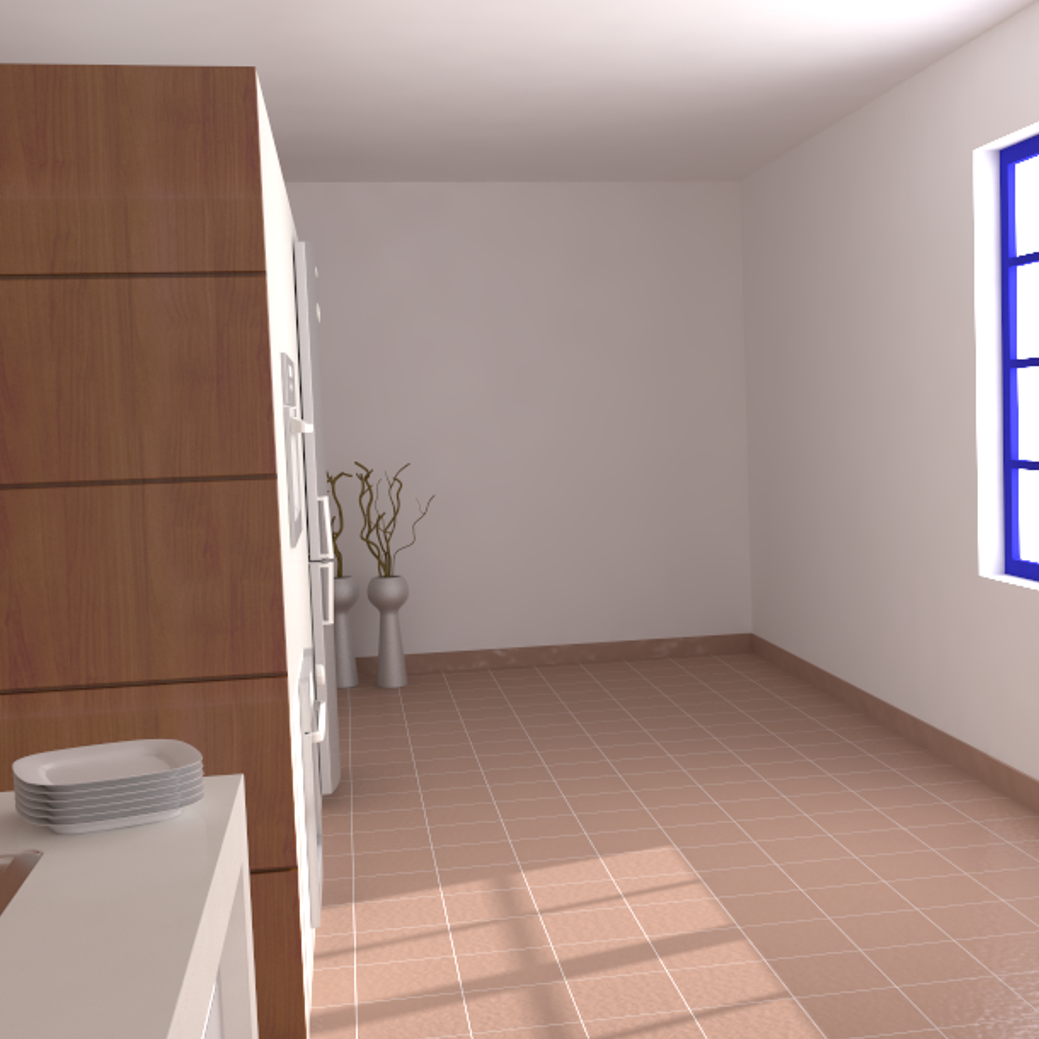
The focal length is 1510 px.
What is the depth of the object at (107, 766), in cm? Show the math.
Edges: (12, 769), (202, 756)
True size: about 25.0 cm
Apparent size = sqrt((202 - 12)^2 + (769 - 756)^2) = 190 px
Depth = focal length * true size / apparent size = 1510 * 25.0 / 190 = 198.7 cm
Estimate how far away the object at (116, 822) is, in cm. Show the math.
Edges: (24, 818), (187, 807)
True size: about 21.5 cm
Apparent size = sqrt((187 - 24)^2 + (818 - 807)^2) = 163 px
Depth = focal length * true size / apparent size = 1510 * 21.5 / 163 = 199.2 cm
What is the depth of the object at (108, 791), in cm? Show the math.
Edges: (15, 799), (202, 786)
True size: about 24.6 cm
Apparent size = sqrt((202 - 15)^2 + (799 - 786)^2) = 187 px
Depth = focal length * true size / apparent size = 1510 * 24.6 / 187 = 198.6 cm
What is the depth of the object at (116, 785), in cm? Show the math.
Edges: (14, 786), (202, 786)
True size: about 24.7 cm
Apparent size = 202 - 14 = 188 px
Depth = focal length * true size / apparent size = 1510 * 24.7 / 188 = 198.4 cm
